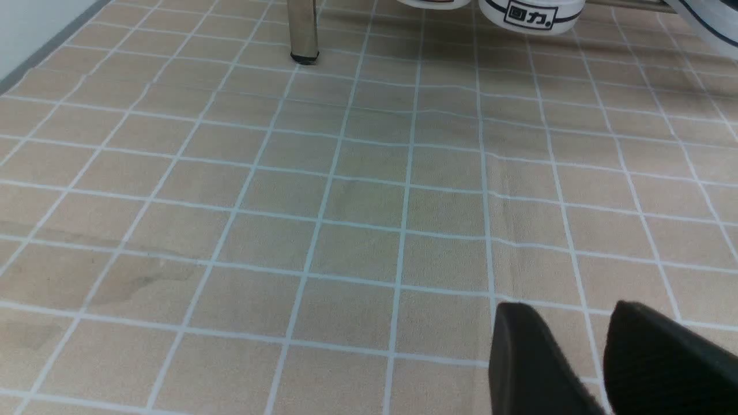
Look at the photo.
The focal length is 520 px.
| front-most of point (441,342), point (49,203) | point (441,342) |
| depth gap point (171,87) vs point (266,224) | 9.1 cm |
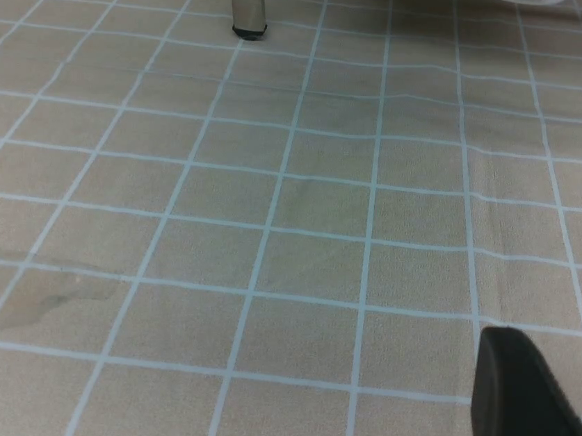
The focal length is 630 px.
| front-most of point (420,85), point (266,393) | point (266,393) |
